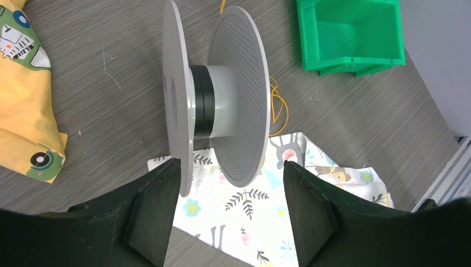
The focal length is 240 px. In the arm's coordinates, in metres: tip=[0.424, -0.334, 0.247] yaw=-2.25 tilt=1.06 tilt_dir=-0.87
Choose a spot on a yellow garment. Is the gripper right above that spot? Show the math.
Yellow garment: at (33, 141)
Where the gripper would land: (183, 168)
Gap right in the image ≈ -0.172 m
Gap up in the image ≈ 0.027 m
Image right, in the arm's axes = (cos(yaw), sin(yaw)) = (cos(-2.25), sin(-2.25)) = (-0.628, -0.778)
Image up, in the arm's axes = (-sin(yaw), cos(yaw)) = (0.778, -0.628)
Move = gap right × image right + gap up × image up = -0.172 × (-0.628, -0.778) + 0.027 × (0.778, -0.628) = (0.129, 0.117) m
Goal = tip + move = (0.424, -0.334) + (0.129, 0.117) = (0.553, -0.217) m
Length of the move = √(0.129² + 0.117²) = 0.174 m
Lined up (within 0.02 m)? 0.174 ≥ 0.02, so no
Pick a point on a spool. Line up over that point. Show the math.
Spool: at (216, 92)
Where the gripper would land: (183, 168)
Gap right in the image ≈ 0.010 m
Gap up in the image ≈ 0.072 m
Image right, in the arm's axes = (cos(yaw), sin(yaw)) = (cos(-2.25), sin(-2.25)) = (-0.628, -0.778)
Image up, in the arm's axes = (-sin(yaw), cos(yaw)) = (0.778, -0.628)
Move = gap right × image right + gap up × image up = 0.010 × (-0.628, -0.778) + 0.072 × (0.778, -0.628) = (0.050, -0.053) m
Goal = tip + move = (0.424, -0.334) + (0.050, -0.053) = (0.474, -0.387) m
Length of the move = √(0.050² + (-0.053)²) = 0.073 m
Lined up before moving (within 0.02 m)? 0.073 ≥ 0.02, so no
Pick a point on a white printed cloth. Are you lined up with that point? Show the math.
White printed cloth: at (236, 217)
Where the gripper would land: (183, 168)
Gap right in the image ≈ 0.083 m
Gap up in the image ≈ -0.074 m
Image right, in the arm's axes = (cos(yaw), sin(yaw)) = (cos(-2.25), sin(-2.25)) = (-0.628, -0.778)
Image up, in the arm's axes = (-sin(yaw), cos(yaw)) = (0.778, -0.628)
Move = gap right × image right + gap up × image up = 0.083 × (-0.628, -0.778) + (-0.074) × (0.778, -0.628) = (-0.110, -0.018) m
Goal = tip + move = (0.424, -0.334) + (-0.110, -0.018) = (0.314, -0.352) m
Length of the move = √((-0.110)² + (-0.018)²) = 0.111 m
Lined up (within 0.02 m)? 0.111 ≥ 0.02, so no
